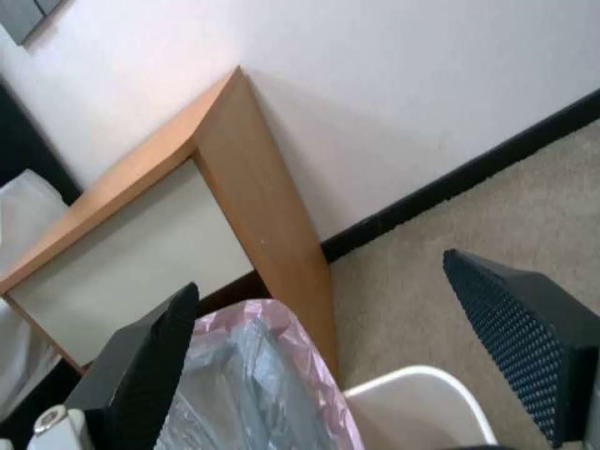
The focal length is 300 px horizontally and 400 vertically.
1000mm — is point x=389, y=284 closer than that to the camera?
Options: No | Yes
Yes
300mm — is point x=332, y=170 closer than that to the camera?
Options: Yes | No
No
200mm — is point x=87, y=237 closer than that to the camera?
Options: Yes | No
No
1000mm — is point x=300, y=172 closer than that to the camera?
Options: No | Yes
Yes
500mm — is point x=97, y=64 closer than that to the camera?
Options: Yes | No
No
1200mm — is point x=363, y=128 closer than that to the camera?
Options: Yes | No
Yes
